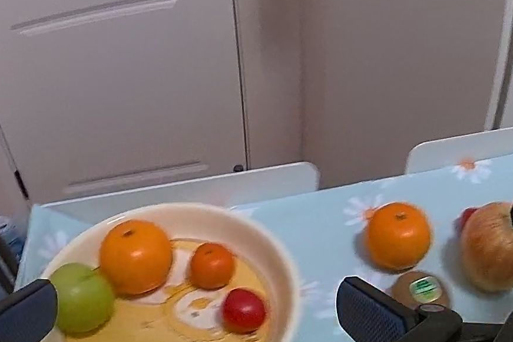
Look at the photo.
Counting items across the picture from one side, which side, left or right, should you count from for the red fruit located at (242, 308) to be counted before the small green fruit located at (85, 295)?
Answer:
right
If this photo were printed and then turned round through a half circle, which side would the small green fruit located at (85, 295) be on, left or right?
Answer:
right
